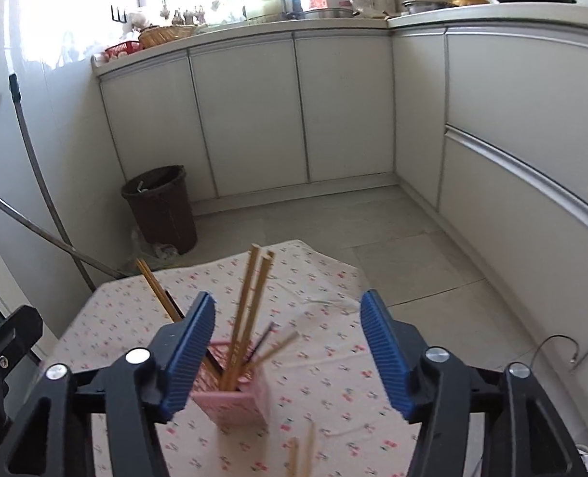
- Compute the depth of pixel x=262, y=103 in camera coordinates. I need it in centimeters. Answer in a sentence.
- From the lens, pixel x=262, y=103 is about 106.5 cm away.
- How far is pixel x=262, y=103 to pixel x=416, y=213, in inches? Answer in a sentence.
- Measured point to point, pixel x=262, y=103 and pixel x=416, y=213 are 30.1 in apart.
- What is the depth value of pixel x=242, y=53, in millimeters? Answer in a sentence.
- From where the picture was taken, pixel x=242, y=53 is about 942 mm away.
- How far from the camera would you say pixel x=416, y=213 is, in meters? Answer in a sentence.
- The depth of pixel x=416, y=213 is 1.160 m.
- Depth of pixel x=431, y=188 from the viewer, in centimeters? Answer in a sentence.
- The distance between the lens and pixel x=431, y=188 is 100.9 cm.
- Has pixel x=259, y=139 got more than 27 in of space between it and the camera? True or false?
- true
